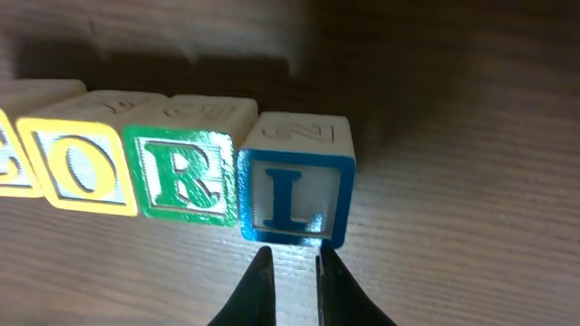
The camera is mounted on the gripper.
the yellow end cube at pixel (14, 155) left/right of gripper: left
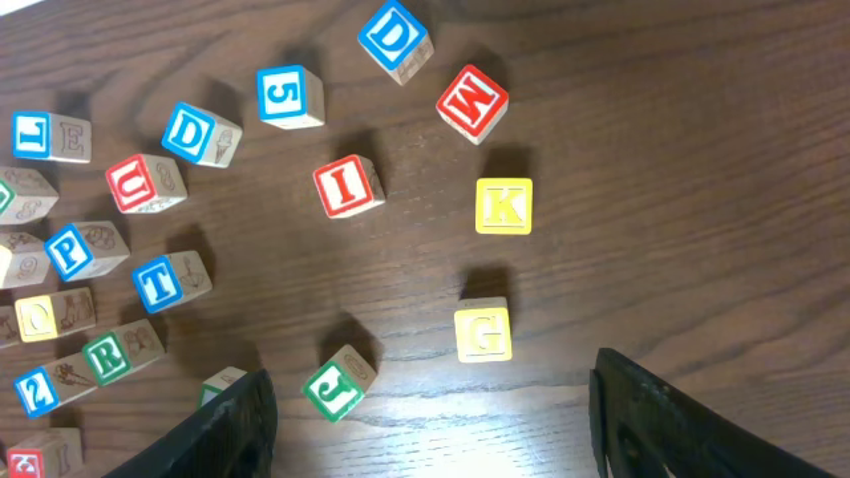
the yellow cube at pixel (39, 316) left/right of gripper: left
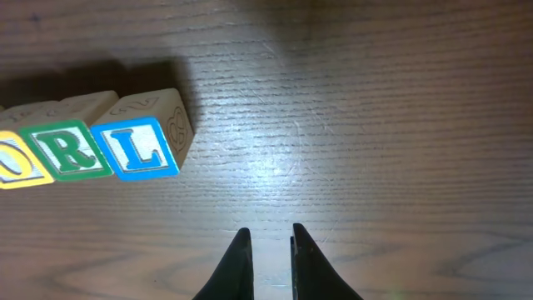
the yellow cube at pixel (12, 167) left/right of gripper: left
